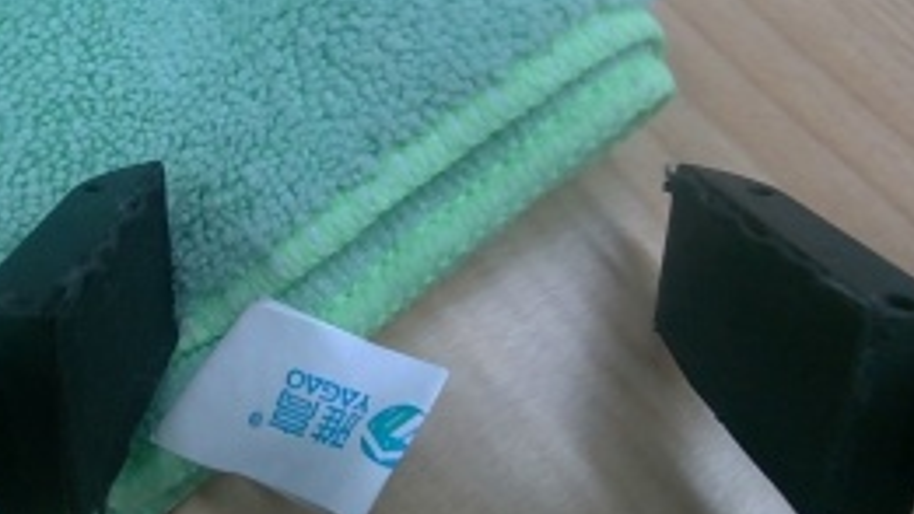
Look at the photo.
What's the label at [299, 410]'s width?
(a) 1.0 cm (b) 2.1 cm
(b) 2.1 cm
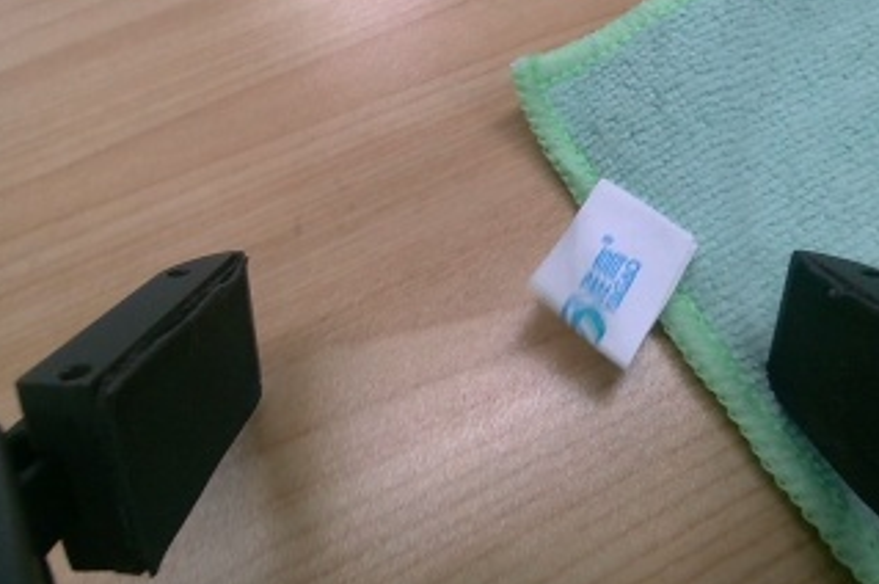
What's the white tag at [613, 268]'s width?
2.0 cm
